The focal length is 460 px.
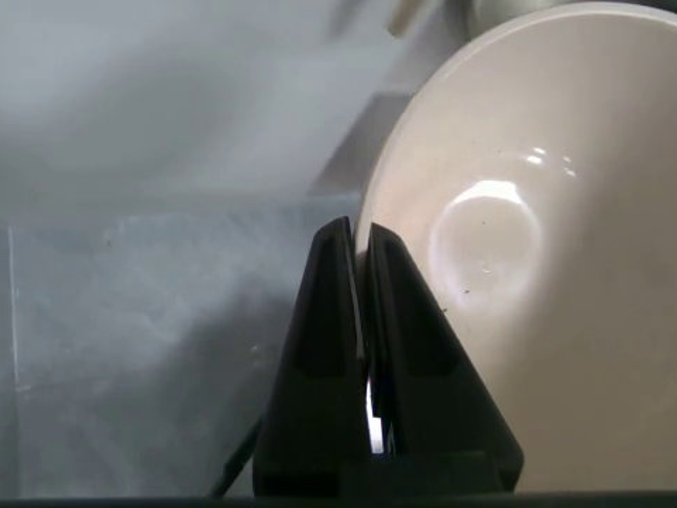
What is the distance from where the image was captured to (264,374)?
0.74 metres

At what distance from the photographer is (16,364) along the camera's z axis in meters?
0.63

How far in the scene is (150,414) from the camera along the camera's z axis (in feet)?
2.22

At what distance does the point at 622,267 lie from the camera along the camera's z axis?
16.5cm

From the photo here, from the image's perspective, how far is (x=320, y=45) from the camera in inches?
12.09

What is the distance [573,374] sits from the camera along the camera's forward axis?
0.16 metres

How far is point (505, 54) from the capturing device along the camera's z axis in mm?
121

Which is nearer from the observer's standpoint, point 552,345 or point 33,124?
point 552,345

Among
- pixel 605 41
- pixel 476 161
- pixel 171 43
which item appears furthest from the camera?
pixel 171 43

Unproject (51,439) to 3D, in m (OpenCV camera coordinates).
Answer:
(-0.409, 0.265, 0.632)

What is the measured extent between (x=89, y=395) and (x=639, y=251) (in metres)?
0.71

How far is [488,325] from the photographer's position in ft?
0.55

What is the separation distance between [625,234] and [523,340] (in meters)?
0.05

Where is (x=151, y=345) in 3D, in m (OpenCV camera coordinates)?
(-0.287, 0.139, 0.692)

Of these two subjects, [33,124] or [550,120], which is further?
[33,124]

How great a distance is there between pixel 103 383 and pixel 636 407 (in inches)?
27.34

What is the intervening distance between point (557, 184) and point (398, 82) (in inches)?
10.27

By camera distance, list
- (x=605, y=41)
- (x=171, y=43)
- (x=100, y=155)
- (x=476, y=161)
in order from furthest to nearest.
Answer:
(x=100, y=155) > (x=171, y=43) > (x=476, y=161) > (x=605, y=41)

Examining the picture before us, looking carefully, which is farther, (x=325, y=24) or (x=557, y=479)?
(x=325, y=24)

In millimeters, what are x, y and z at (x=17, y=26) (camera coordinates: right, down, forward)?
(-168, -119, 233)

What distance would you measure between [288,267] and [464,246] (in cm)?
62.8

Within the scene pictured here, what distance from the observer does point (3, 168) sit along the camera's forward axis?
0.39 meters

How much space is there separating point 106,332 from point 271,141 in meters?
0.43
